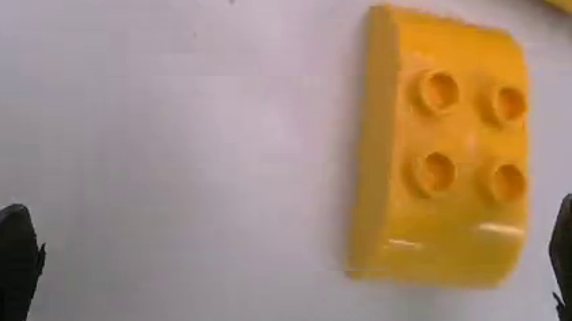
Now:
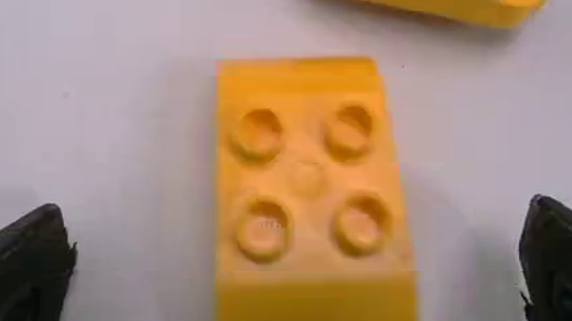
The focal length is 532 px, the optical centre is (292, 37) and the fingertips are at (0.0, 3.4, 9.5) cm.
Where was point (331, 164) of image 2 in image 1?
[483, 128]
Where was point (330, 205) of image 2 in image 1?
[480, 163]
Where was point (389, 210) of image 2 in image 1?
[522, 178]
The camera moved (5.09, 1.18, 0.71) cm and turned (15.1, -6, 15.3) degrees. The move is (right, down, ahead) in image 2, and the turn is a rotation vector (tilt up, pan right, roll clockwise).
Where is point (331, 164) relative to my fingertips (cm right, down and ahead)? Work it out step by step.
Same point in image 1: (483, 128)
Lens distortion: small
Corrected for the turn = (483, 128) rotated by (-15.1, 6, -15.3) degrees = (605, 219)
Disparity in x = 605 − 331 = 274 px
Pixels from centre = 605 − 292 = 313 px
Depth = (focal length × move right − pixels from centre × move ahead) / disparity = (532 × 5.09 − 313 × 0.71) / 274 = (2707.88 − 222.23) / 274 = 2485.65 / 274 = 9.1 cm
Right of the camera = (x − centre x) × depth / focal length = (331 − 292) × 9.1 / 532 = 0.7 cm
Down from the camera = (y − centre y) × depth / focal length = (164 − 37) × 9.1 / 532 = 2.2 cm
From the fingertips = (right, down, depth) − fingertips = (0.7, 2.2, 9.1) − (0.0, 3.4, 9.5) = (0.7, -1.2, -0.4) cm
Between the fingers? maybe
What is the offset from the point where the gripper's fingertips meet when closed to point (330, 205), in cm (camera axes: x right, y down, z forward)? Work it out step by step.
Same point in image 1: (480, 163)
Lens distortion: small
Corrected for the turn = (480, 163) rotated by (-15.1, 6, -15.3) degrees = (618, 261)
Disparity in x = 618 − 330 = 288 px
Pixels from centre = 618 − 292 = 326 px
Depth = (focal length × move right − pixels from centre × move ahead) / disparity = (532 × 5.09 − 326 × 0.71) / 288 = (2707.88 − 231.46) / 288 = 2476.42 / 288 = 8.6 cm
Right of the camera = (x − centre x) × depth / focal length = (330 − 292) × 8.6 / 532 = 0.6 cm
Down from the camera = (y − centre y) × depth / focal length = (205 − 37) × 8.6 / 532 = 2.7 cm
From the fingertips = (right, down, depth) − fingertips = (0.6, 2.7, 8.6) − (0.0, 3.4, 9.5) = (0.6, -0.7, -0.9) cm
Between the fingers? maybe
